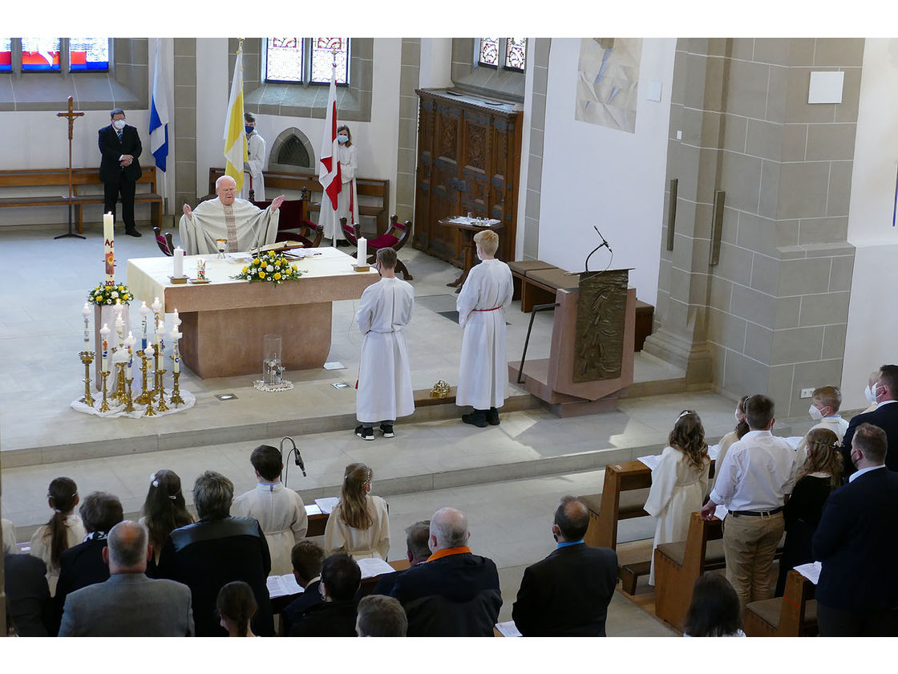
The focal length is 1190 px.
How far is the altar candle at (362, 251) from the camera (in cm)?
1030.5
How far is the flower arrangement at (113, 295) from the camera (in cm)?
906.2
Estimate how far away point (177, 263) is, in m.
9.578
